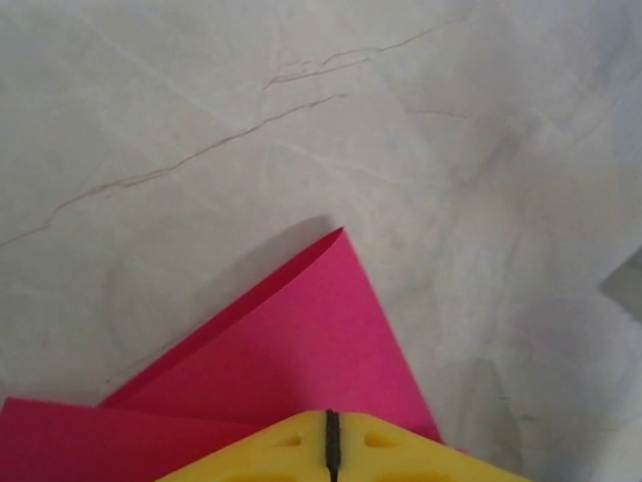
Estimate depth: point column 16, row 360. Answer in cm. Round it. Just the number.
=> 7
Estimate depth: the folded paper plane near column 277, row 363. Answer in cm. Round it. Just the number.
=> 10
Estimate depth: point column 289, row 118. Answer in cm. Round it. Just the number.
=> 11
Estimate depth: point column 396, row 15. Answer in cm. Round it. Just the number.
=> 13
Estimate depth: point column 149, row 177. Answer in cm. Round it. Just the number.
=> 9
Estimate depth: point column 397, row 161. Answer in cm. Round it. Just the number.
=> 13
